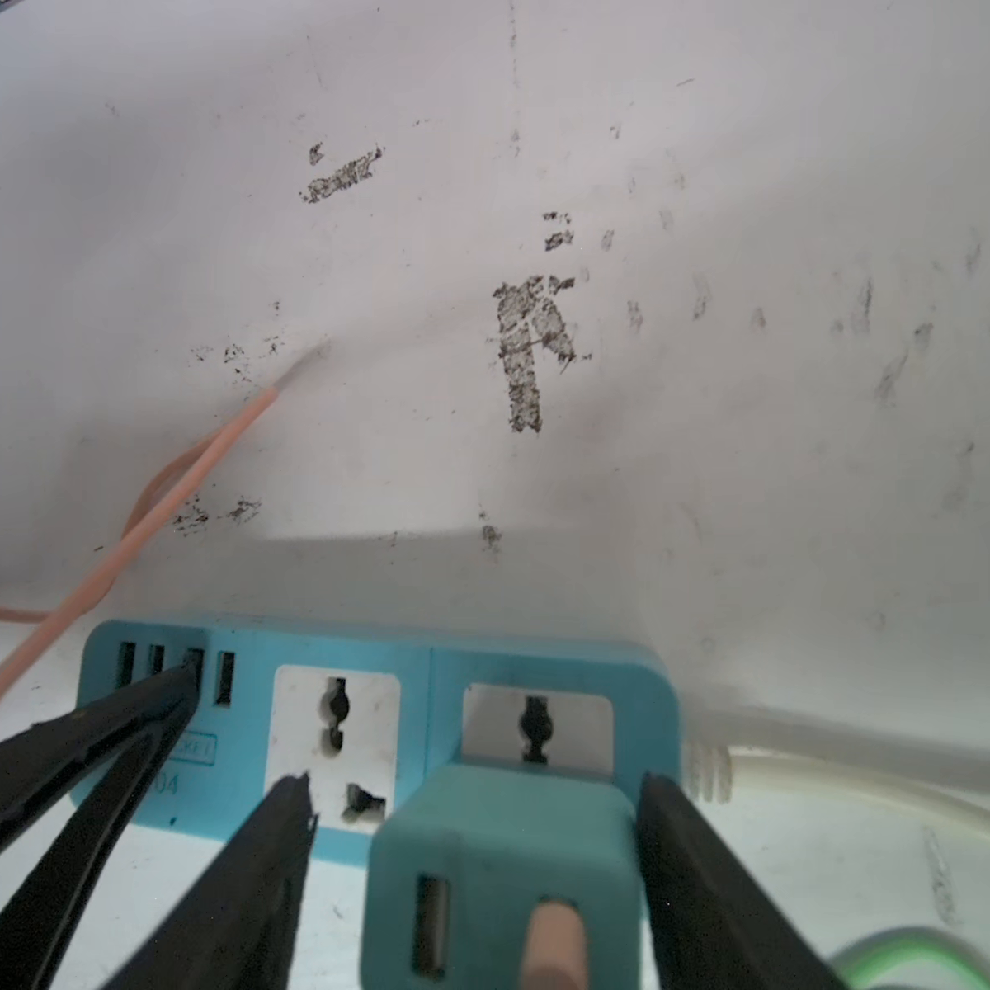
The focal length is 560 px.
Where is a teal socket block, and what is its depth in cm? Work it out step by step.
Pixel: (518, 836)
Endpoints: (368, 876), (639, 876)
Apparent size = 639 − 368 = 271 px
Real size ≈ 4.0 cm
Distance = focal length × real size ÷ apparent size = 560 × 4.0 ÷ 271 = 8.3 cm
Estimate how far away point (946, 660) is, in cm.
13.4
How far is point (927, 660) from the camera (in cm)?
13.5
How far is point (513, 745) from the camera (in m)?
0.125
